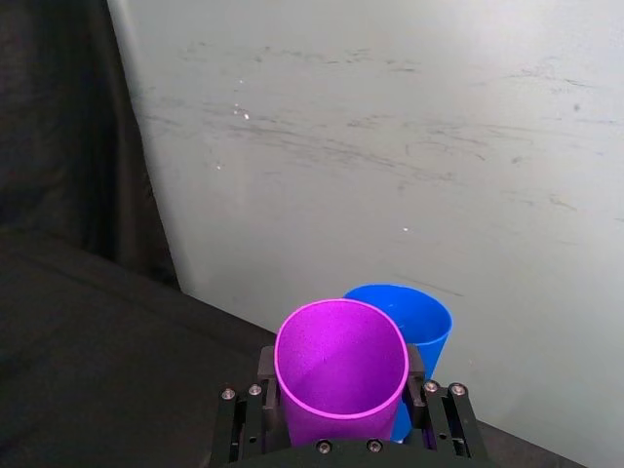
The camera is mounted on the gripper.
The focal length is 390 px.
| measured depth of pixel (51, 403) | 36.8 centimeters. |
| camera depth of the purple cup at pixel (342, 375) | 17.4 centimeters. |
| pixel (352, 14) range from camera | 52.3 centimeters. |
